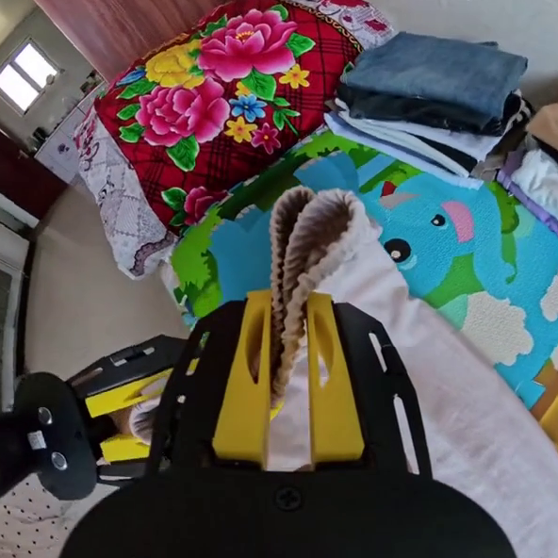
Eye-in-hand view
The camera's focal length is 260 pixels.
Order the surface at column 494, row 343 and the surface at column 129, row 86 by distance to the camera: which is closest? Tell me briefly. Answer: The surface at column 494, row 343 is closer.
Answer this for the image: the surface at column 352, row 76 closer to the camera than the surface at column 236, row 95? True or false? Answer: True.
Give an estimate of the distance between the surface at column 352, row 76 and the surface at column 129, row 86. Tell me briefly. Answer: Estimated: 756 millimetres.
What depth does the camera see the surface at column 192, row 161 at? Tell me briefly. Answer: That's 684 millimetres.
